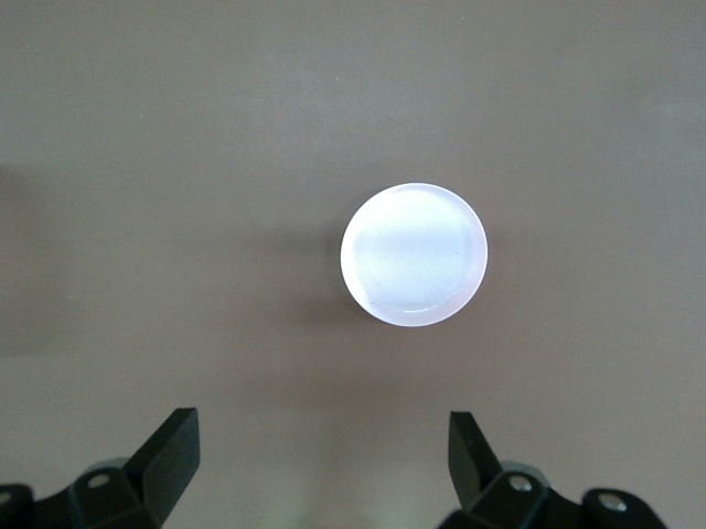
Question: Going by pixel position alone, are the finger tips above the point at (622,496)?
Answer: Yes.

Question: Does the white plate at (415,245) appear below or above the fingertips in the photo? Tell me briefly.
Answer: In the photo, the white plate at (415,245) is above the fingertips.

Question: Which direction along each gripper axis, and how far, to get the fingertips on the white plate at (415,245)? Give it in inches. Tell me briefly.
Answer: 3.6 inches right, 1.6 inches up and 15.4 inches forward, gripper frame.

